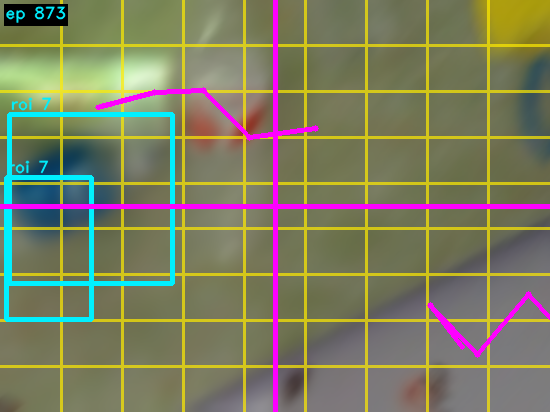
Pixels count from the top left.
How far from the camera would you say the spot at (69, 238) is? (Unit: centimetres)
66.6 cm.
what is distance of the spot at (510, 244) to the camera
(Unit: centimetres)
72.1 cm.
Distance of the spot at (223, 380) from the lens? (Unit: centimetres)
78.7 cm.
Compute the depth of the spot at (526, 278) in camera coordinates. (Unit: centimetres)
68.9 cm.
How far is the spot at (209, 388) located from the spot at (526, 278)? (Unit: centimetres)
32.6 cm.
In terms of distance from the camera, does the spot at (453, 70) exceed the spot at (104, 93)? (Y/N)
Y.
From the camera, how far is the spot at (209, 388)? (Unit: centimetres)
79.2 cm.
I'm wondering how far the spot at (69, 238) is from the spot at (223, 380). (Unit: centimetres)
23.7 cm.
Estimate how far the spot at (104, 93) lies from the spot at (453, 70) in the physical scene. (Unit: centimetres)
26.1 cm.
